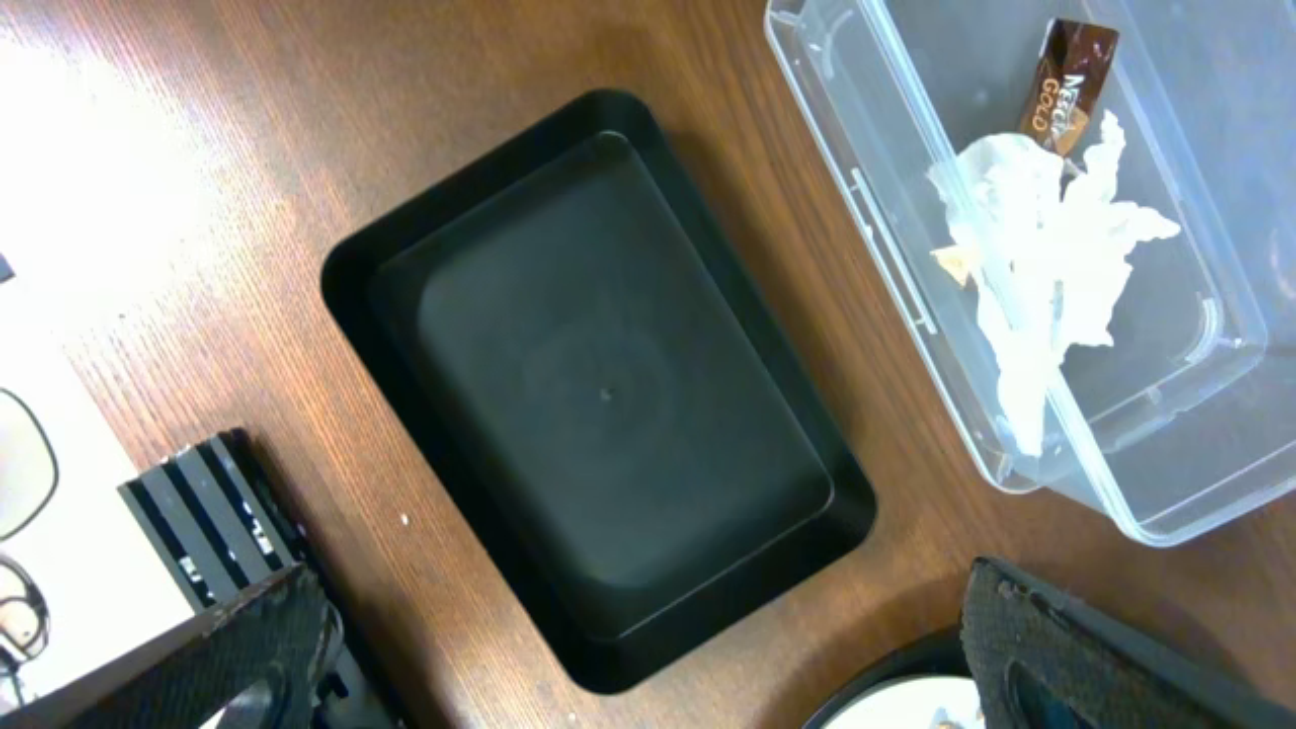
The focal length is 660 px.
Operator: How far off is the shallow black tray at (547,306) from the brown wrapper at (1078,51)? (in cm) Tell me briefly.
Robot: approx 32.1 centimeters
Operator: Measure the width of the shallow black tray from the image. (in cm) Tell me briefly.
Robot: Around 19.7 centimeters, I'd say.
Operator: If you measured the shallow black tray with a tape, what would you get along its longest side? (in cm) Tell me briefly.
Robot: 28.4 centimeters end to end.
Operator: Camera distance of the shallow black tray? (in cm) Tell me briefly.
Robot: 36.2 centimeters or so.
